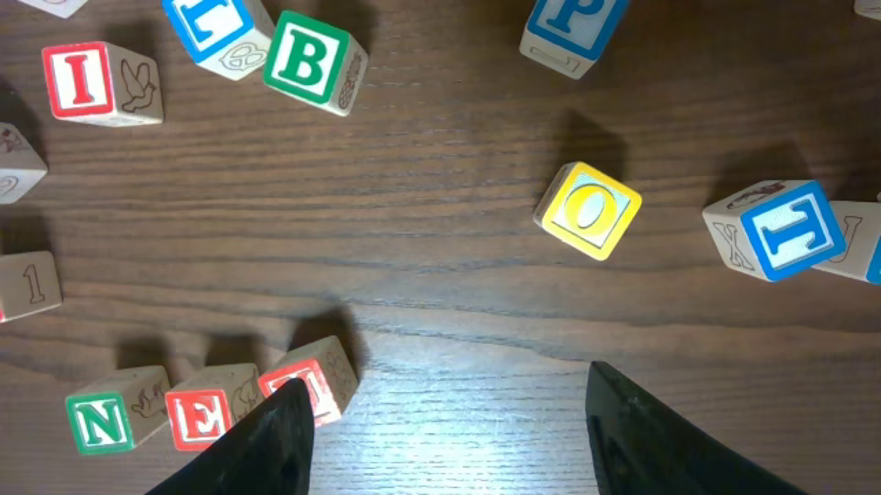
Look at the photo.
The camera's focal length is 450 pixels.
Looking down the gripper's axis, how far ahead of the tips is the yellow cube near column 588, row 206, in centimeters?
9.3 cm
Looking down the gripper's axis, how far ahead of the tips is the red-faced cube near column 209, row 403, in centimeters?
8.1 cm
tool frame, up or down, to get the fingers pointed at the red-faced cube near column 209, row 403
down
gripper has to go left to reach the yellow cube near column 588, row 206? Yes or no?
no
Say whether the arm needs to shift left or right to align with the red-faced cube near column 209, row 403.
left
